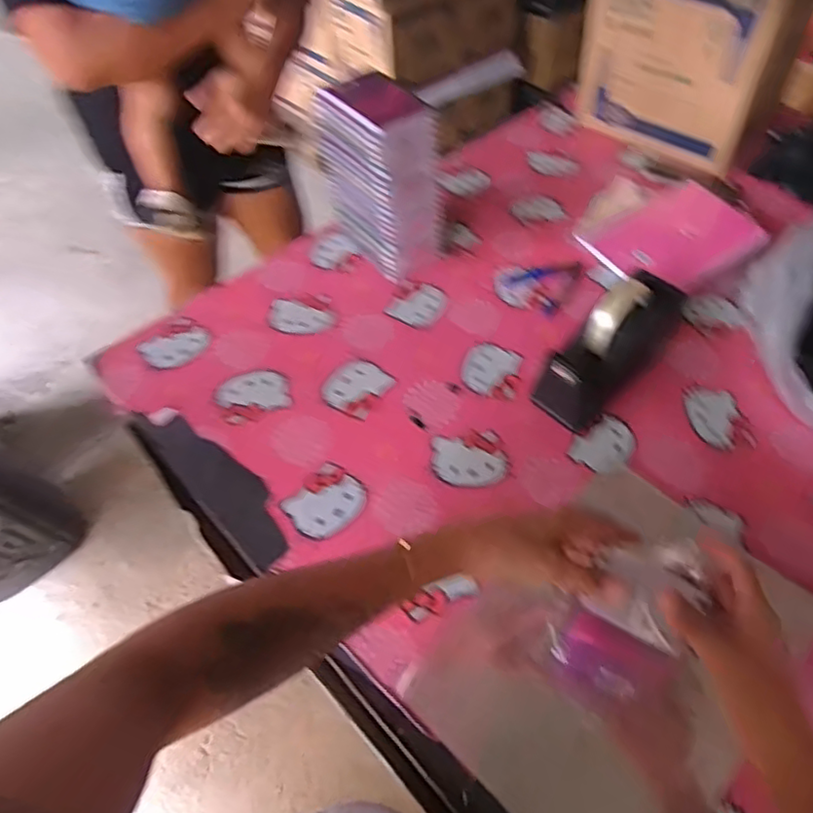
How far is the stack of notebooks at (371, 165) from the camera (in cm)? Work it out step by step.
Endpoints: (377, 72), (394, 283)
True size ≈ 27.9 cm
Size in the image = √((394 - 377)² + (283 - 72)²) = 212 px
Focal length ≈ 610 px
Distance = focal length × true size / size in the image = 610 × 27.9 / 212 = 80.3 cm
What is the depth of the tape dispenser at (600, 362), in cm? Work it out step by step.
Endpoints: (667, 282), (551, 418)
True size ≈ 20.9 cm
Size in the image = √((667 - 551)² + (418 - 282)²) = 179 px
Distance = focal length × true size / size in the image = 610 × 20.9 / 179 = 71.2 cm
